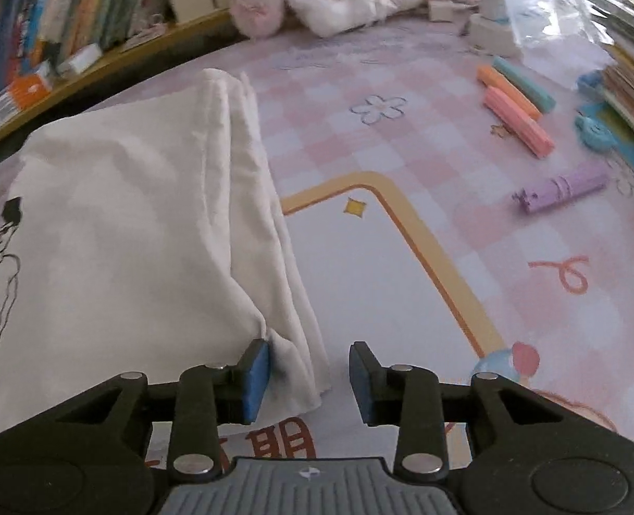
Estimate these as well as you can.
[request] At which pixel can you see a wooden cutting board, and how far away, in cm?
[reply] Not visible
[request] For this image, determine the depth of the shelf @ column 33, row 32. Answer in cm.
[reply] 37.3 cm
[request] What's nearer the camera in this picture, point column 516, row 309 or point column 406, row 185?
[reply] Point column 516, row 309
